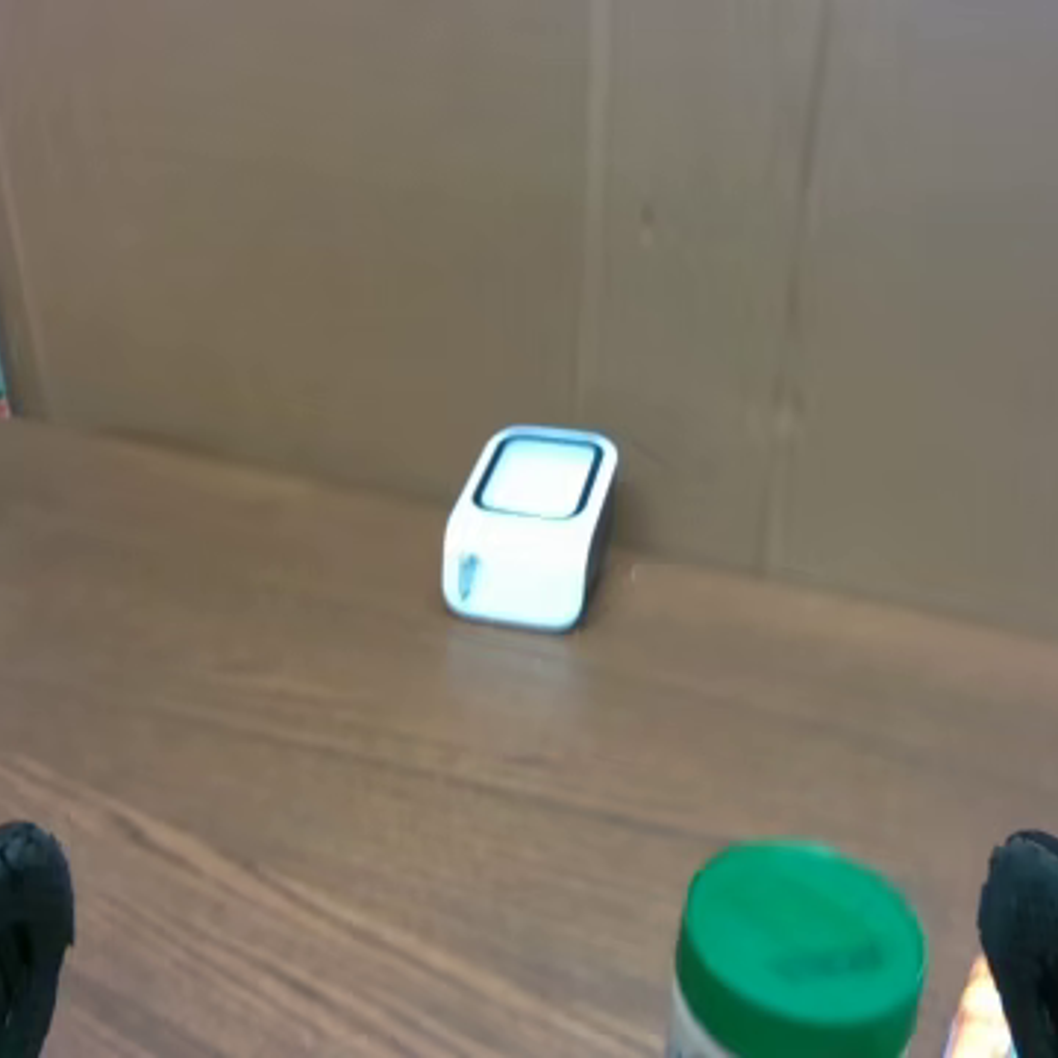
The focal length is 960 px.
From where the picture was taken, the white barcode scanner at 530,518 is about 57 cm away.
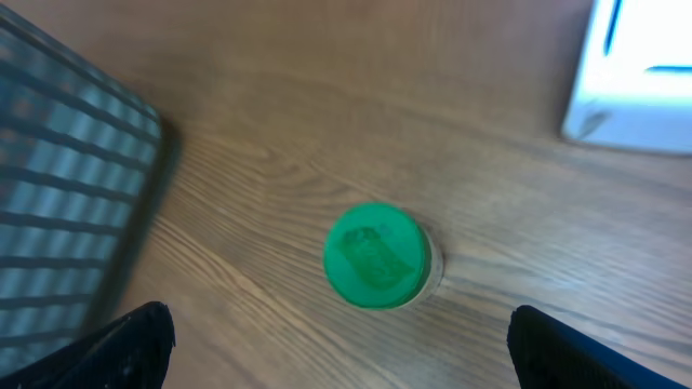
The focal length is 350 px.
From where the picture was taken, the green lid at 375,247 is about 21 cm away.
